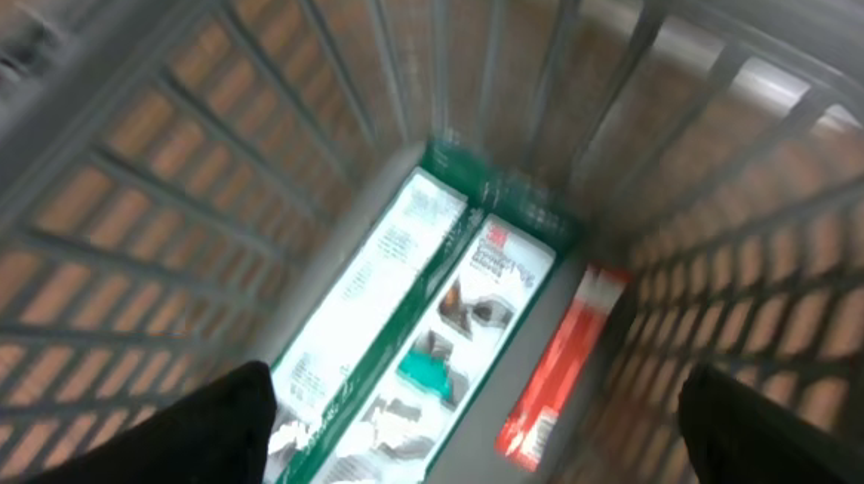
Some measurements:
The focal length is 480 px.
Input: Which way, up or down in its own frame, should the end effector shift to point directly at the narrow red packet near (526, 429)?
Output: down
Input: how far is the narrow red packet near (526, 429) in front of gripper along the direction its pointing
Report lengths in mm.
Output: about 168 mm
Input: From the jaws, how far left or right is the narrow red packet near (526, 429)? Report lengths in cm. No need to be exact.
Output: right: 4 cm
